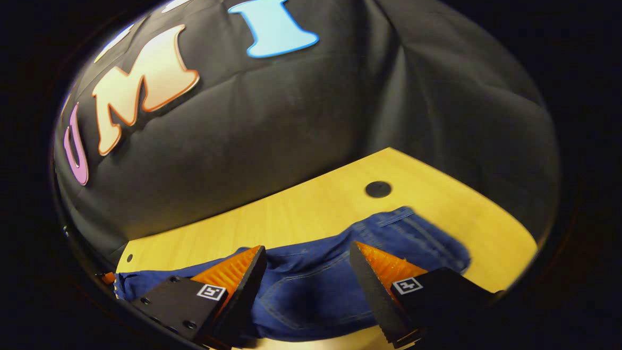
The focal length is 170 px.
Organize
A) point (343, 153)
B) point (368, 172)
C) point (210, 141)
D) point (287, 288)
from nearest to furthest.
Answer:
point (287, 288) < point (210, 141) < point (368, 172) < point (343, 153)

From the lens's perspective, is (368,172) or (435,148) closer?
(368,172)

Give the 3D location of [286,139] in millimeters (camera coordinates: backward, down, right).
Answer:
(-393, -93, -58)

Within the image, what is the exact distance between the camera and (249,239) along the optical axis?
0.303m

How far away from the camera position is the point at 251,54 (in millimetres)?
272

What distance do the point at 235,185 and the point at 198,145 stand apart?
0.145 m

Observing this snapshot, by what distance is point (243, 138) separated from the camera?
1.161 ft

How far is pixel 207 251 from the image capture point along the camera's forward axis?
0.951 feet

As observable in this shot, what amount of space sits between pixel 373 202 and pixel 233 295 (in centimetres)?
28.6

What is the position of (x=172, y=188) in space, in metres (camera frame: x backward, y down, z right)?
(-0.338, 0.040, -0.357)

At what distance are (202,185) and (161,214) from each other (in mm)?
202

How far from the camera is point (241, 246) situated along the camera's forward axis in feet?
0.943

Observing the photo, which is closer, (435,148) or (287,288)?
(287,288)

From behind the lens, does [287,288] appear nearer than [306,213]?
Yes

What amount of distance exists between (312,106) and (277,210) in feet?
0.939

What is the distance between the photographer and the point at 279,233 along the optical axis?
11.81 inches

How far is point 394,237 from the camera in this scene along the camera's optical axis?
200mm

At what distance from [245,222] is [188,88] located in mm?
371

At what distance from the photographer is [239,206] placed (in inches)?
16.84

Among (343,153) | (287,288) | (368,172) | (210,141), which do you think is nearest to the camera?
(287,288)

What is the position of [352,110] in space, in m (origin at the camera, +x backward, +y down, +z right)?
(-0.432, -0.199, 0.116)

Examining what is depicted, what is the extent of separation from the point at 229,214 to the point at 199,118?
0.279 metres

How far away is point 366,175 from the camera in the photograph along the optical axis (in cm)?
39.0
